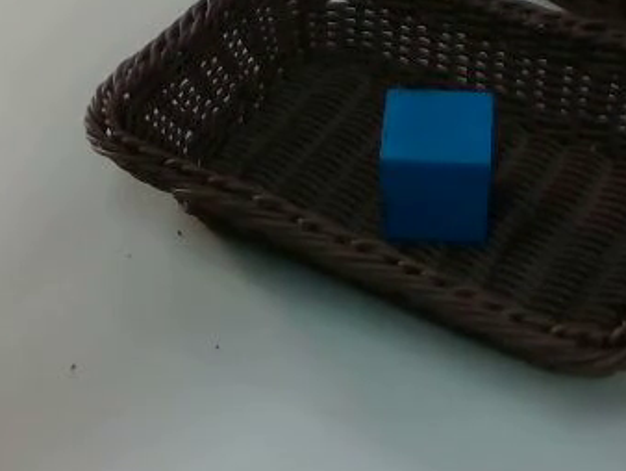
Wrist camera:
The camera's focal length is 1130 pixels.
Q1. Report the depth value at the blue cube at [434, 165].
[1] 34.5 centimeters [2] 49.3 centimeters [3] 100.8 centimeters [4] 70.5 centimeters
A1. 2

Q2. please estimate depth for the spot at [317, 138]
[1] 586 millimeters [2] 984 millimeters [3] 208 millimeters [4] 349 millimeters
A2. 1

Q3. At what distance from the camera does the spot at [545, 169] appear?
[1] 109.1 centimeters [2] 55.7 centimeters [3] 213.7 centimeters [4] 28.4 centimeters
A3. 2

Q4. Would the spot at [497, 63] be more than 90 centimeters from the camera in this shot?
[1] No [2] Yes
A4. 1

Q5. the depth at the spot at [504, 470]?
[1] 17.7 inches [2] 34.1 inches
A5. 1

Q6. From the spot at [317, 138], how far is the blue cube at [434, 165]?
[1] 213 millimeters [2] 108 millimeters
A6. 2

